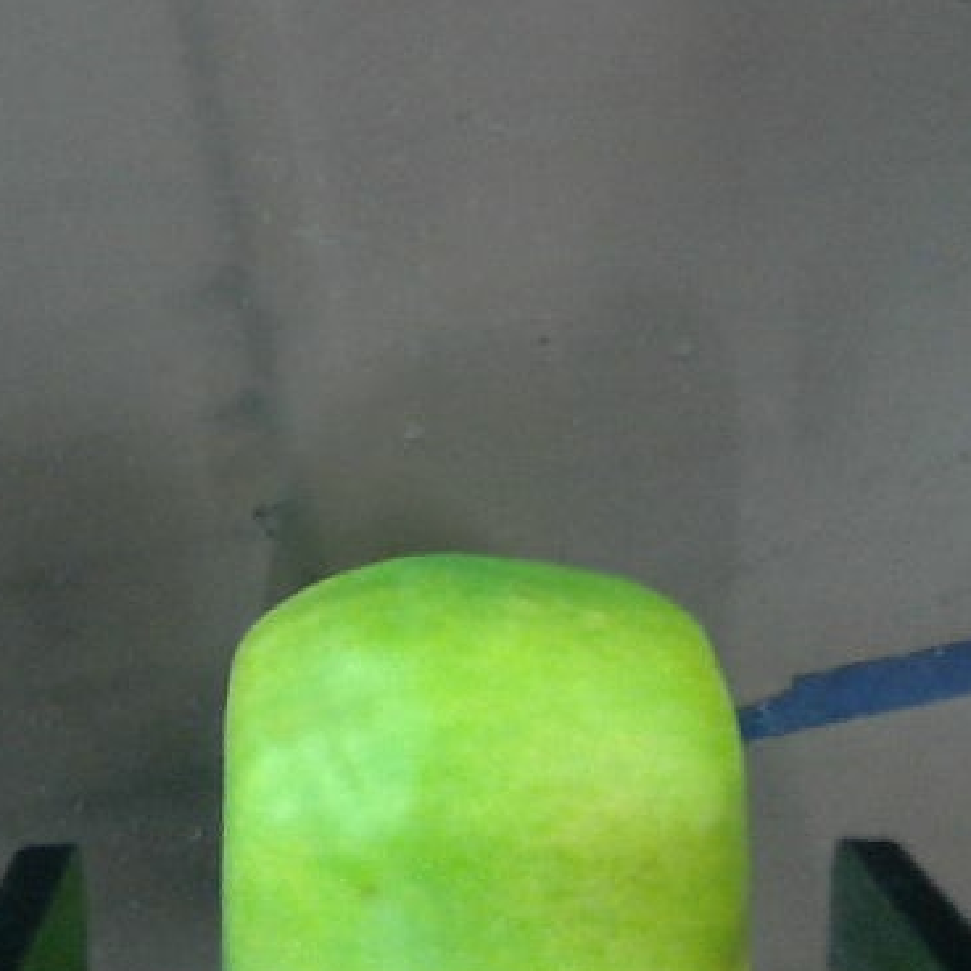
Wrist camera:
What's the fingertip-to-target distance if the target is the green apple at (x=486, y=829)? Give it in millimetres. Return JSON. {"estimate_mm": 16}
